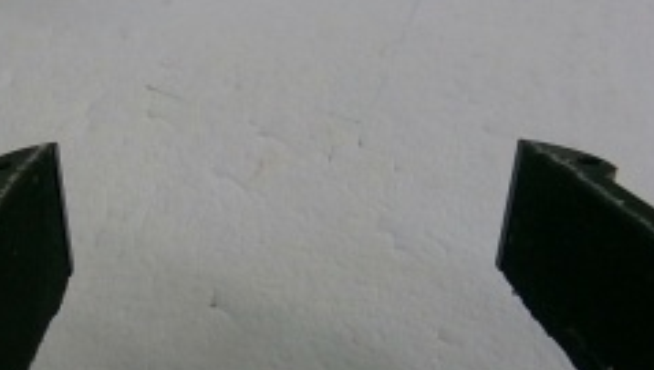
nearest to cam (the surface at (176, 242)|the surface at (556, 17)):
the surface at (176, 242)
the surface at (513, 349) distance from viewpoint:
140 mm
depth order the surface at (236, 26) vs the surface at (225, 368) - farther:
the surface at (236, 26)
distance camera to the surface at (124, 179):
155 mm
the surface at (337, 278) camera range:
145 mm
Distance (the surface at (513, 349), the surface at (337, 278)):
42 mm
